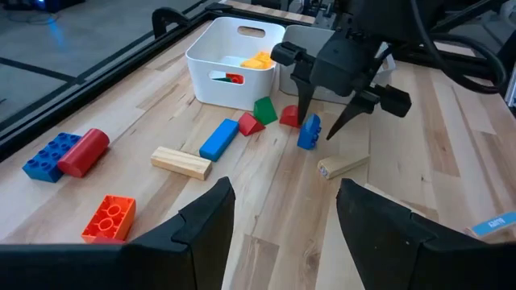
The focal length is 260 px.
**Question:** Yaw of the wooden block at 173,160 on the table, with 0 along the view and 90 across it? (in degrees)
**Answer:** 77

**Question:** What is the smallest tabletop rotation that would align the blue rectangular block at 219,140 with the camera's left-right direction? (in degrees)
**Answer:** 66

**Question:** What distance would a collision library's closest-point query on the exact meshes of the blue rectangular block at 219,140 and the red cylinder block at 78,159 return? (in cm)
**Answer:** 12.1

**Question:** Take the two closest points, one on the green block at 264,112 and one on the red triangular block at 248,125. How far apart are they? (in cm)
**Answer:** 1.3

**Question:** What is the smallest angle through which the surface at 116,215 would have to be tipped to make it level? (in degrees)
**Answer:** 8

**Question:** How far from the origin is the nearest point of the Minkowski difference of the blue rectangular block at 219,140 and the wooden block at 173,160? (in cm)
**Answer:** 1.3

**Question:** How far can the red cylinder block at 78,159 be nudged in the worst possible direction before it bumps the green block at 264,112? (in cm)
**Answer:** 21.0

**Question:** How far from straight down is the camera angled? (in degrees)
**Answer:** 46

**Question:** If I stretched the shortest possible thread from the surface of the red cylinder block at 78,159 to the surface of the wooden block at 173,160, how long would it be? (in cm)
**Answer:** 6.3

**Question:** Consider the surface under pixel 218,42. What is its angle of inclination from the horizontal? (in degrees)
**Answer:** 87

